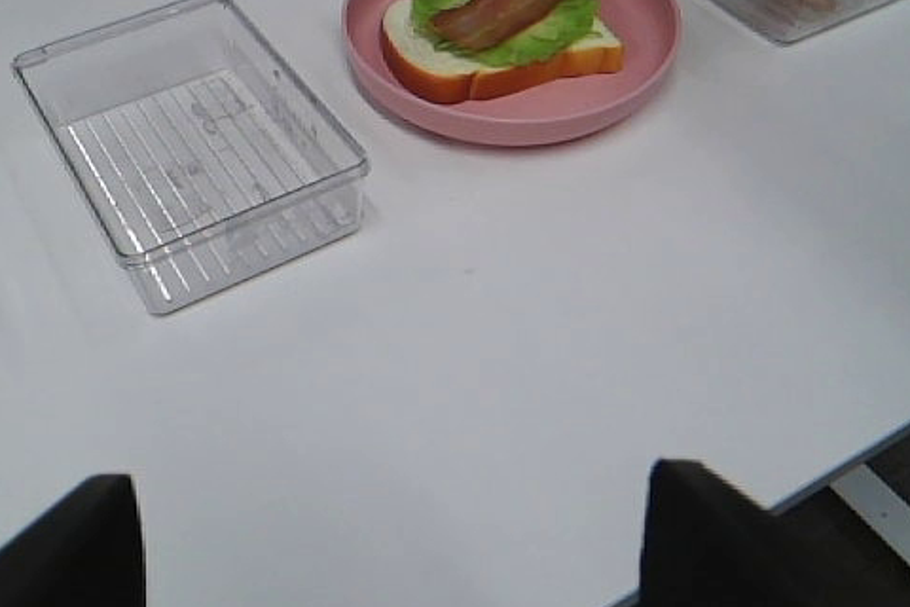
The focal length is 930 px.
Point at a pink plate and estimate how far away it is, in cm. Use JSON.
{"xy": [567, 109], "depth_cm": 56.3}
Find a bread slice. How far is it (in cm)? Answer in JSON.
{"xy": [440, 76], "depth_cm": 55.7}
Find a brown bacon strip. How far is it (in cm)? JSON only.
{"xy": [512, 4], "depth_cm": 58.5}
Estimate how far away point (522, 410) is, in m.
0.427
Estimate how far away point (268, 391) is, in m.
0.438
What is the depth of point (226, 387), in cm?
43.9
